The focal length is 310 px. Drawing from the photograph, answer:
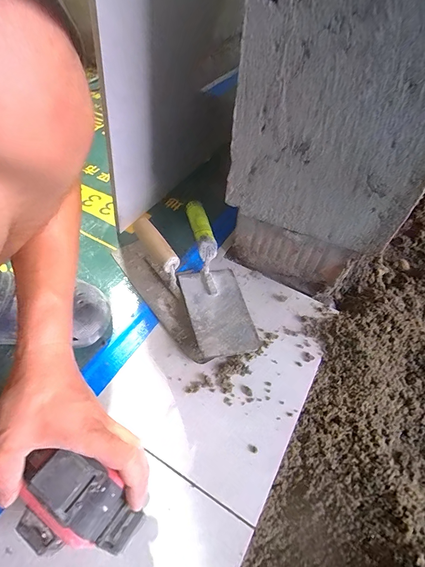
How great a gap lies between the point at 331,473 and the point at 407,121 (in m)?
0.391

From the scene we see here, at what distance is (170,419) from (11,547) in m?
0.193

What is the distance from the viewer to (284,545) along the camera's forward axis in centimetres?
32.1

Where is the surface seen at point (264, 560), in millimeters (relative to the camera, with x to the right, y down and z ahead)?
(52, 281, 313)

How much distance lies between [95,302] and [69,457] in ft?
0.714

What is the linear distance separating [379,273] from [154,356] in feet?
1.636

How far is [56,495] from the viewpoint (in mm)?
238

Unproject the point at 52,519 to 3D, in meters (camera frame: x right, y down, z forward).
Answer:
(-0.126, 0.186, 0.243)

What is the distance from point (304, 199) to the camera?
0.419 meters

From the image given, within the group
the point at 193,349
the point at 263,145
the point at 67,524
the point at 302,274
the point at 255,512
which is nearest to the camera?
the point at 67,524

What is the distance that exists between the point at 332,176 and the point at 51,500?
0.421 meters

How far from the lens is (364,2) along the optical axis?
0.870ft

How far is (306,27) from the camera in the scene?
29.4 cm

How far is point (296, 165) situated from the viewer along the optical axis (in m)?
0.388

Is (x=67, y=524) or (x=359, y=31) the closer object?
(x=67, y=524)

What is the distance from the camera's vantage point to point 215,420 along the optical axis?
396mm

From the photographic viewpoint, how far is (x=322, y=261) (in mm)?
488

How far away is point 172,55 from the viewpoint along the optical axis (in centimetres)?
74.3

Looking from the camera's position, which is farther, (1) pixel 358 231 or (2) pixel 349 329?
(2) pixel 349 329

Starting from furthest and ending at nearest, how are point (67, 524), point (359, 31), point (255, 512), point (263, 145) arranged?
point (263, 145) → point (255, 512) → point (359, 31) → point (67, 524)

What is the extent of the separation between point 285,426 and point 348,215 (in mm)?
283

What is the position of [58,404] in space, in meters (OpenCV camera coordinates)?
(-0.127, 0.100, 0.256)

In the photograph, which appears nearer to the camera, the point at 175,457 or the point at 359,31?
the point at 359,31
